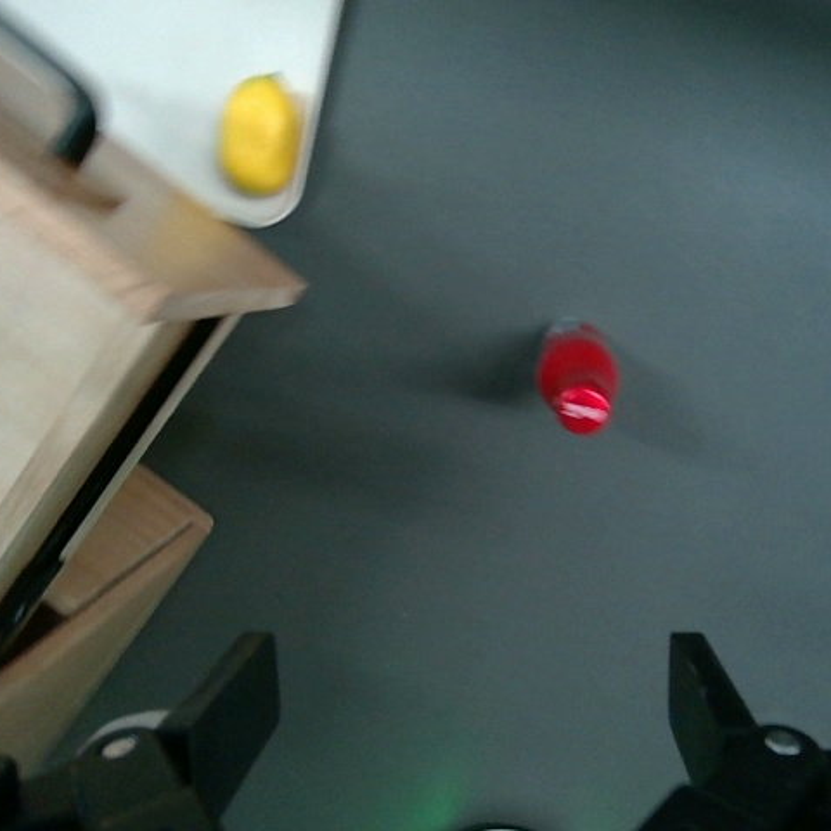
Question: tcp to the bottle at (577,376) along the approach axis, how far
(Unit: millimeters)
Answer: ~235 millimeters.

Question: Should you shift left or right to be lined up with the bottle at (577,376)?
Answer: Right.

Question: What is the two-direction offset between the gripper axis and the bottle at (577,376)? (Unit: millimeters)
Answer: Right 48 millimeters and up 46 millimeters.

